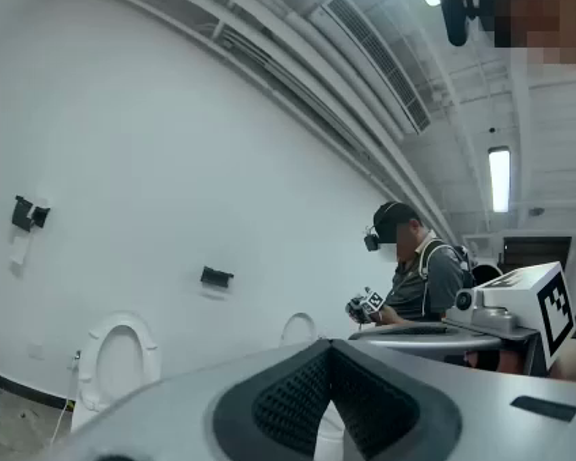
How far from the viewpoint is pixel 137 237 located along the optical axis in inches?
41.70

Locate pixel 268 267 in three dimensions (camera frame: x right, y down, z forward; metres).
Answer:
(-0.146, 0.265, 1.487)

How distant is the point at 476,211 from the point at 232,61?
359.3 cm

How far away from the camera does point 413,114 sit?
4.462 feet

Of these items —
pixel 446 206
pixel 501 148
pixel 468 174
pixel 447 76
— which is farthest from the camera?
pixel 446 206

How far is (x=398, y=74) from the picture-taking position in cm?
115.2

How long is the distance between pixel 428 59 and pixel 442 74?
0.260m

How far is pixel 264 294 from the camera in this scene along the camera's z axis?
1451mm

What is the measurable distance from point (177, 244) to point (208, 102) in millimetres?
965

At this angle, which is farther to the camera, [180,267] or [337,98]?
[337,98]

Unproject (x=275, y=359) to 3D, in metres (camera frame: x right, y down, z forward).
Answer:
(-0.008, 0.059, 0.086)

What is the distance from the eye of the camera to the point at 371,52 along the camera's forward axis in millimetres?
1056

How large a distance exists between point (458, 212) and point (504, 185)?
133.7 centimetres

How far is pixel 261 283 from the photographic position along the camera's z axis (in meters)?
1.447

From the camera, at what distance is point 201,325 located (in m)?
1.202

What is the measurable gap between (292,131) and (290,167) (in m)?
0.344

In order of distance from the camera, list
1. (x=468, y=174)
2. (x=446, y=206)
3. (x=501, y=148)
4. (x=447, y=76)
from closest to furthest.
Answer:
(x=447, y=76), (x=501, y=148), (x=468, y=174), (x=446, y=206)

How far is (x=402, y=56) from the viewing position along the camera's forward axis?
1.142m

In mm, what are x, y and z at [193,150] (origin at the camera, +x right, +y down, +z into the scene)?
(-609, -506, 1248)

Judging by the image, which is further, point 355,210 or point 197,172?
point 355,210

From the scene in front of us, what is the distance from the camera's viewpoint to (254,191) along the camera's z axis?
1.469 meters

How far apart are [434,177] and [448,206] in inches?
29.43

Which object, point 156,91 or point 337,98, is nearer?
point 156,91
